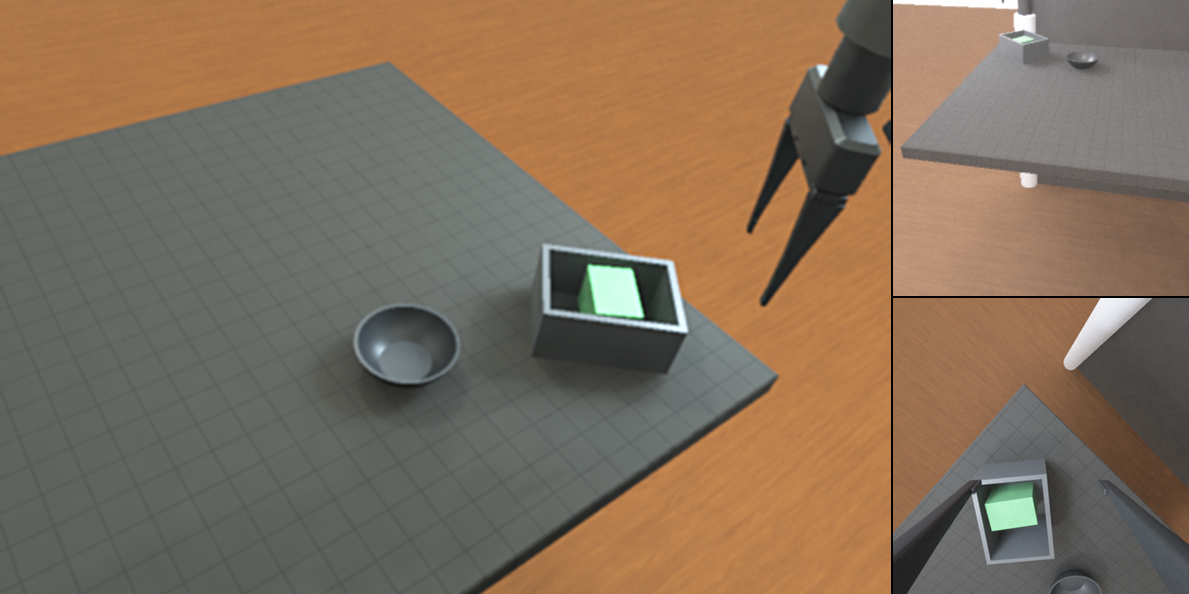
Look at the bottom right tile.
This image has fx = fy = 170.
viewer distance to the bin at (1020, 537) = 0.289 meters.
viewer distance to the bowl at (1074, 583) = 0.338 meters.
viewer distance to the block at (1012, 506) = 0.241 meters.
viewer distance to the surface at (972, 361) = 1.054 meters.
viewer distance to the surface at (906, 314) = 0.989 meters.
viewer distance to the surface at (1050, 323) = 1.009 meters.
